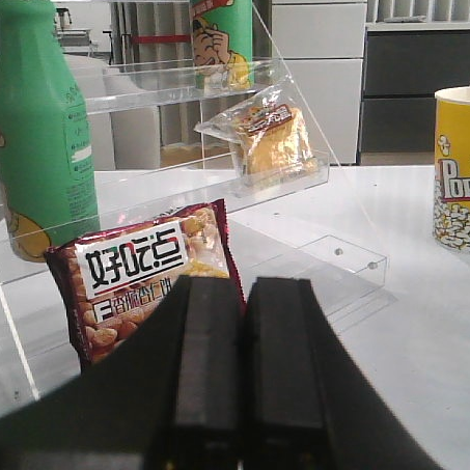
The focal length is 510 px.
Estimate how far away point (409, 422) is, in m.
0.355
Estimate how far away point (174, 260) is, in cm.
37.8
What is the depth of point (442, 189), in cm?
59.4
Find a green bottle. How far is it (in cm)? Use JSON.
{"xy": [37, 112], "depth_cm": 33.8}
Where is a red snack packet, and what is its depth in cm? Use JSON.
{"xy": [113, 275], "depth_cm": 34.8}
